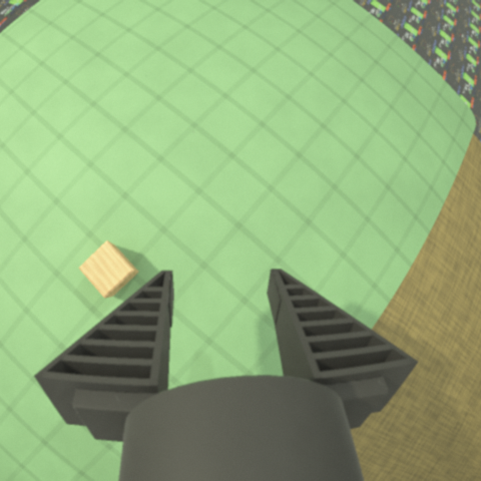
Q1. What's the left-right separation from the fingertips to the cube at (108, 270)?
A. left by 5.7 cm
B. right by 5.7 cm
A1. A

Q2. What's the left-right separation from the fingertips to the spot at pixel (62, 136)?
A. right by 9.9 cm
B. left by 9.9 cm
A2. B

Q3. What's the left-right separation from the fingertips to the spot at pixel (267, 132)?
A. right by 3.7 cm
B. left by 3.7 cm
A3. A

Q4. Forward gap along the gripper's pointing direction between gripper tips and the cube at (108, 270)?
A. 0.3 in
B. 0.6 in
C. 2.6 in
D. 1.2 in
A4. D

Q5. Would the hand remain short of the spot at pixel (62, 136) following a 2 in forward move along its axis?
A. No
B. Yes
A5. B

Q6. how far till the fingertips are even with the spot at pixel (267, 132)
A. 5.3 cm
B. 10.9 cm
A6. B

